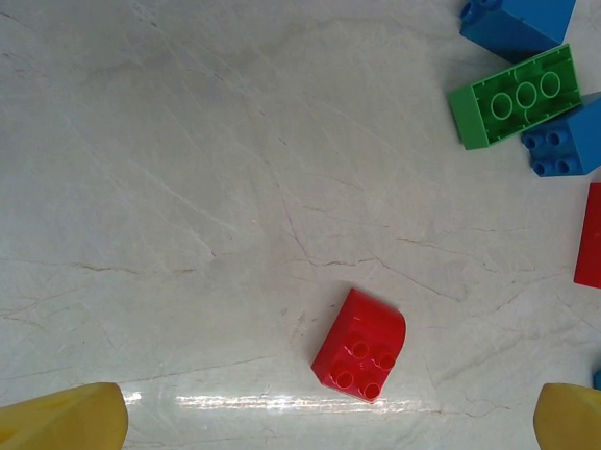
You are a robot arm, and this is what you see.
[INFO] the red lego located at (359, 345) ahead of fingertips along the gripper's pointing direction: 9 cm.
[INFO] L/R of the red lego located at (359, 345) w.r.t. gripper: Right.
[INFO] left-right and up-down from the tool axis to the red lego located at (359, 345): Right: 1 cm, down: 5 cm.
